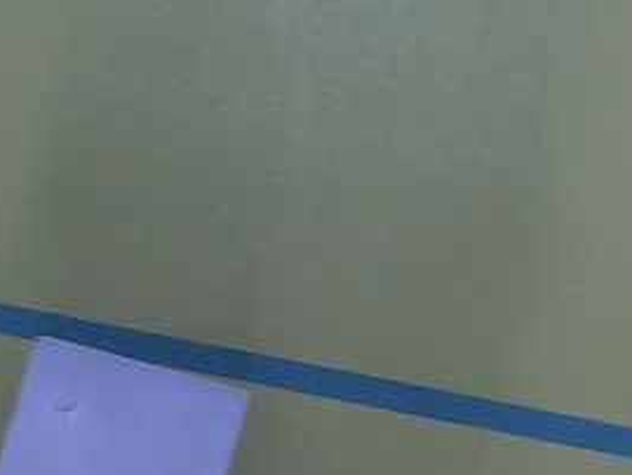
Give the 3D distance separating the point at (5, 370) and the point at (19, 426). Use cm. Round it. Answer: Looks like 6 cm.
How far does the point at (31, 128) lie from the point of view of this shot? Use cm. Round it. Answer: The point at (31, 128) sits about 35 cm away.
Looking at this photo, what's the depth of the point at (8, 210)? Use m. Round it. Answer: That's 0.35 m.
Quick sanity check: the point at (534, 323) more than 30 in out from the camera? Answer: no
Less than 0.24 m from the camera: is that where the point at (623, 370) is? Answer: no
